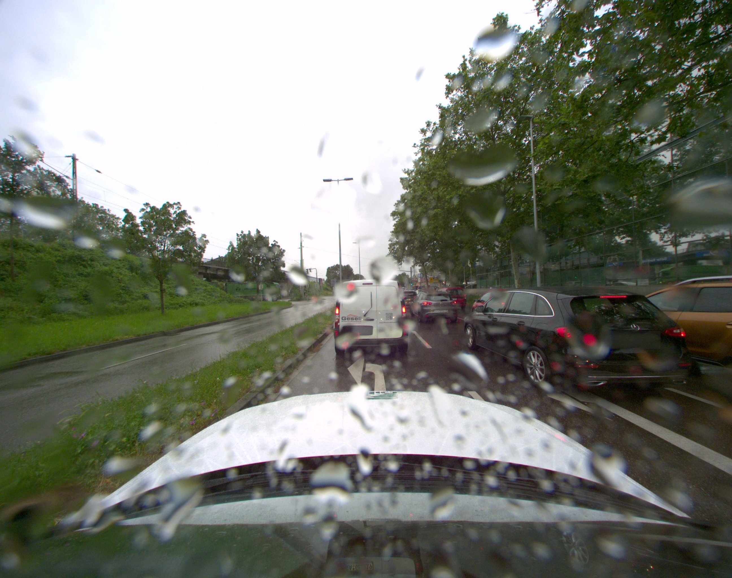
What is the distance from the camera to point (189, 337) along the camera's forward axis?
14590mm

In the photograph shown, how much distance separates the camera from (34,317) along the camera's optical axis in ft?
42.4

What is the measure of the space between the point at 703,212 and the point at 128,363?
127 ft

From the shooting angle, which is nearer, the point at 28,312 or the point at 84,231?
the point at 28,312

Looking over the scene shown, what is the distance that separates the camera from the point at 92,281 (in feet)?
67.1

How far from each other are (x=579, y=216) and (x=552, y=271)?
104 feet

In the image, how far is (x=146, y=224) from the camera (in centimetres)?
1612

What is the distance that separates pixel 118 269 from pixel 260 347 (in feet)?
91.0

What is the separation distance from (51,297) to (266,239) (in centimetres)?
1821

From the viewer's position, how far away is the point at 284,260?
34052 mm

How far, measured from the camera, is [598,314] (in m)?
3.97

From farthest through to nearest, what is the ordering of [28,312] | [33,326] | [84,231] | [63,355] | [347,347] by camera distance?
[84,231], [28,312], [33,326], [63,355], [347,347]

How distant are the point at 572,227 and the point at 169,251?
79.8ft

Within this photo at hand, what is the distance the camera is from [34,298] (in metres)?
14.8

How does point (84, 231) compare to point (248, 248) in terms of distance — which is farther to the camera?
point (84, 231)

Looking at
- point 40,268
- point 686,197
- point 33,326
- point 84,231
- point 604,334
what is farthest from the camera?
point 84,231

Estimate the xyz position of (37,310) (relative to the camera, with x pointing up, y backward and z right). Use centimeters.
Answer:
(-122, -1449, -1762)

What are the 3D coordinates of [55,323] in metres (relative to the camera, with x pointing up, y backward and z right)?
(-1.73, -13.50, -15.58)

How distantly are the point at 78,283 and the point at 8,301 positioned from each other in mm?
6527

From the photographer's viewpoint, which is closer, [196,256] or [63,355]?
[63,355]

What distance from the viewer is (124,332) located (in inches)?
447

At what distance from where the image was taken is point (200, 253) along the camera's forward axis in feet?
63.3

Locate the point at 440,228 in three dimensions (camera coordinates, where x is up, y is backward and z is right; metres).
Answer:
(4.26, -20.07, 5.13)
